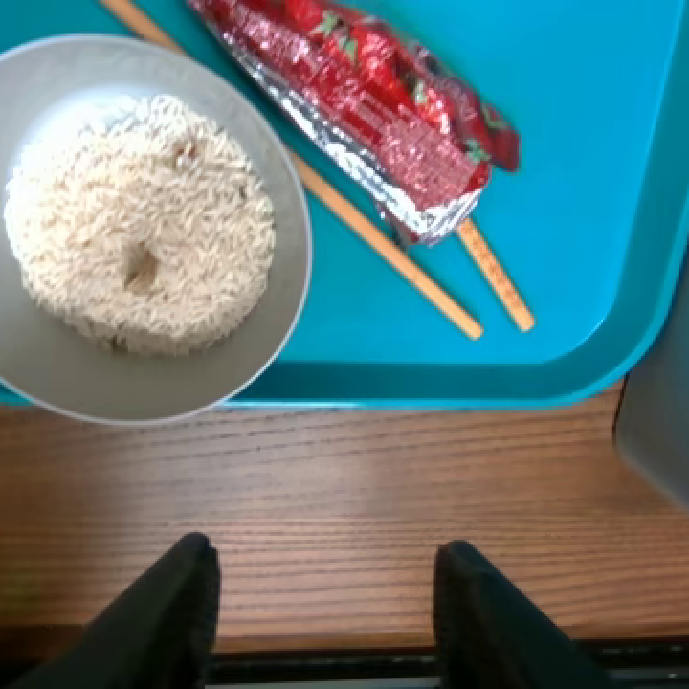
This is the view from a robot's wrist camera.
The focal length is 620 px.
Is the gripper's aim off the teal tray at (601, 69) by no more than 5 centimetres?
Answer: no
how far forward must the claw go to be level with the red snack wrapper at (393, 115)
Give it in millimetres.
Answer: Roughly 143 millimetres ahead of the tips.
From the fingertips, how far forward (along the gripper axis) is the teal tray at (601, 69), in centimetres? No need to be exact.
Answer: Approx. 18 centimetres.
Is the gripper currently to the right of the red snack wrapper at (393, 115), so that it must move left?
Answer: no
